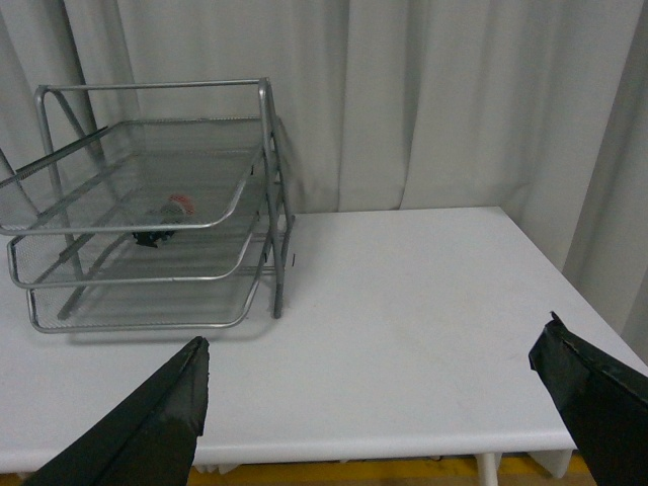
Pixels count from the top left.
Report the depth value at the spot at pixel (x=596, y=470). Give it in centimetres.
8.2 centimetres.
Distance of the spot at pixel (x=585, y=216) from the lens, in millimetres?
That's 725 millimetres.
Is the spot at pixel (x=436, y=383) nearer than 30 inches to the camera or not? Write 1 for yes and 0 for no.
1
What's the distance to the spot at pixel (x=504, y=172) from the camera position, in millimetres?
I'd estimate 717 millimetres.
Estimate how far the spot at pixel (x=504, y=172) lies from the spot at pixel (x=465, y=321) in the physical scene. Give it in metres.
Somewhere around 0.347 metres.
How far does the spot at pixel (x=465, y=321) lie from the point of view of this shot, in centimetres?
Looks like 49.9 centimetres.
